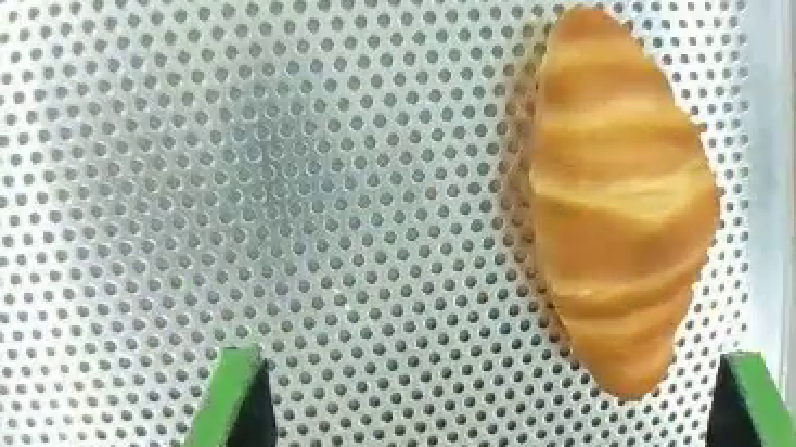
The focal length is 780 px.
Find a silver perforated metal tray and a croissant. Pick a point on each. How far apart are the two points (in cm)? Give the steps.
Silver perforated metal tray: at (163, 72), depth ≈ 24.8 cm
Croissant: at (621, 181), depth ≈ 24.8 cm
Difference across the image ≈ 15.6 cm
Depth difference = 24.8 - 24.8 = 0.0 cm
Distance = √(difference across the image² + depth difference²) = √(15.6² + 0.0²) = 15.6 cm
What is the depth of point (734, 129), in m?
0.312
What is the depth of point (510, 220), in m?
0.289
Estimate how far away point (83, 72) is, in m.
0.240
